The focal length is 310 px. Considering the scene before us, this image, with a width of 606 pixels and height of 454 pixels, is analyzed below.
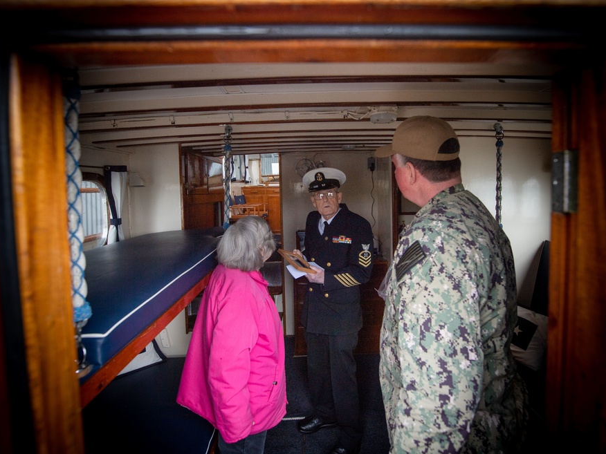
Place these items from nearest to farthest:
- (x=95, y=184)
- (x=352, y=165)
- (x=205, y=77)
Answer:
(x=205, y=77), (x=95, y=184), (x=352, y=165)

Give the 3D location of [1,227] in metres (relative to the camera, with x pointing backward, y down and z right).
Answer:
(-0.60, 0.00, -0.57)

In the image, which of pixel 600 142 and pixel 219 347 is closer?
pixel 600 142

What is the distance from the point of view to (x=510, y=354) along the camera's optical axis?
1.32 meters

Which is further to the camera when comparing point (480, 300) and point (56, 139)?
point (480, 300)

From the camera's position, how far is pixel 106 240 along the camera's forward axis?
353 cm

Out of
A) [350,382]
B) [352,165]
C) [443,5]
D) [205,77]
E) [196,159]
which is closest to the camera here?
[443,5]

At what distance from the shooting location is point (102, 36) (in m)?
0.65

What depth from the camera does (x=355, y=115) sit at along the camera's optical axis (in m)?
2.23

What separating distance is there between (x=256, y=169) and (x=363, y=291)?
38.1ft

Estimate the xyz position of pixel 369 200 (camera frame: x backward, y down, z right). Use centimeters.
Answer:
(-488, -42, 105)

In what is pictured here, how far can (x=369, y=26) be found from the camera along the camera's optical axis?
64 centimetres

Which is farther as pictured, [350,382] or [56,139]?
[350,382]

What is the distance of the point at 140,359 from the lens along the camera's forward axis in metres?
3.02

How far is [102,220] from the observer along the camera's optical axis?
11.5 ft

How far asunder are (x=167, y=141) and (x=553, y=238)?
11.2ft

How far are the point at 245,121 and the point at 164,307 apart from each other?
1.54m

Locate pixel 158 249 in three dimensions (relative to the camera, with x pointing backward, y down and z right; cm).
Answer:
(-247, 17, -114)

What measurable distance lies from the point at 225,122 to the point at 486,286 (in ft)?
6.90

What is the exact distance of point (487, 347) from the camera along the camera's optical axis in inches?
46.8

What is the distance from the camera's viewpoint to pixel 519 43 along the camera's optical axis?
2.16 feet

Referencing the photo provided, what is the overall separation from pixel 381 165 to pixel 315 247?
193 centimetres

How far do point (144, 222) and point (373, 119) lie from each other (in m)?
3.02
